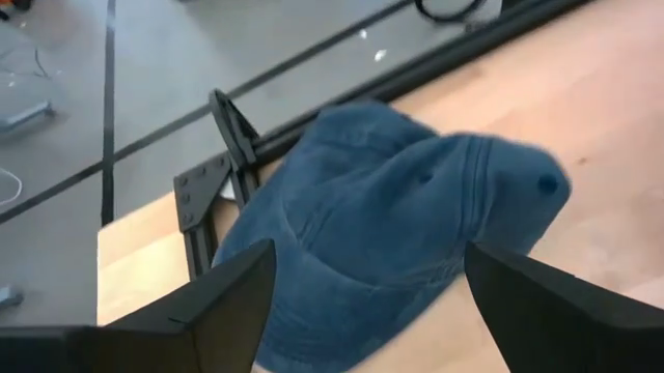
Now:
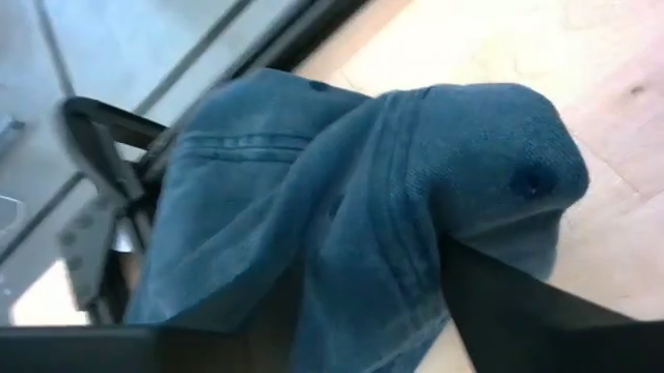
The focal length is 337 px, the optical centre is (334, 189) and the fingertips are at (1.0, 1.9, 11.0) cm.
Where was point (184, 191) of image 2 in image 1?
[313, 155]
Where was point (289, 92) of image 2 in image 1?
[387, 117]
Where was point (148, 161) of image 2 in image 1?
[262, 142]
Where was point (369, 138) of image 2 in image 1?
[453, 152]
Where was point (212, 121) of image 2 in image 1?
[335, 123]
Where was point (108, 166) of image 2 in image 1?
[236, 137]
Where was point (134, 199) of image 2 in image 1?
[249, 162]
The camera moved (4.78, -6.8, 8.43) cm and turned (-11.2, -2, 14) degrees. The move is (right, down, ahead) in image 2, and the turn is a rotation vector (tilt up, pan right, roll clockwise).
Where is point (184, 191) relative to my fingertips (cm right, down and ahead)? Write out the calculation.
Match in image 1: (313, 155)
Lens distortion: small
Without the rotation = (313, 155) rotated by (11.2, 2, -14) degrees = (308, 92)
Shift in x = 308 - 184 = 124 px
Pixels from centre = 308 - 334 = -26 px
Depth = (focal length · move right - pixels from centre · move ahead) / shift = (337 · 4.78 - (-26) · 8.43) / 124 = (1610.86 - (-219.18)) / 124 = 1830.04 / 124 = 14.8 cm
Right of the camera = (x - centre x) · depth / focal length = (184 - 334) · 14.8 / 337 = -6.6 cm
Down from the camera = (y - centre y) · depth / focal length = (191 - 189) · 14.8 / 337 = 0.1 cm
Offset = (right, down, depth) - fingertips = (-6.6, 0.1, 14.8) - (1.0, 1.9, 11.0) = (-7.6, -1.8, 3.8) cm
Between the fingers? no
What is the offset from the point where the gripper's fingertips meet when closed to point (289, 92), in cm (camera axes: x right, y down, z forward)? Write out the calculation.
Match in image 1: (387, 117)
Lens distortion: small
Without the rotation = (387, 117) rotated by (11.2, 2, -14) degrees = (374, 31)
Shift in x = 374 - 289 = 85 px
Pixels from centre = 374 - 334 = 40 px
Depth = (focal length · move right - pixels from centre · move ahead) / shift = (337 · 4.78 - 40 · 8.43) / 85 = (1610.86 - 337.2) / 85 = 1273.66 / 85 = 15.0 cm
Right of the camera = (x - centre x) · depth / focal length = (289 - 334) · 15.0 / 337 = -2.0 cm
Down from the camera = (y - centre y) · depth / focal length = (92 - 189) · 15.0 / 337 = -4.3 cm
Offset = (right, down, depth) - fingertips = (-2.0, -4.3, 15.0) - (1.0, 1.9, 11.0) = (-3.0, -6.2, 4.0) cm
Between the fingers? no
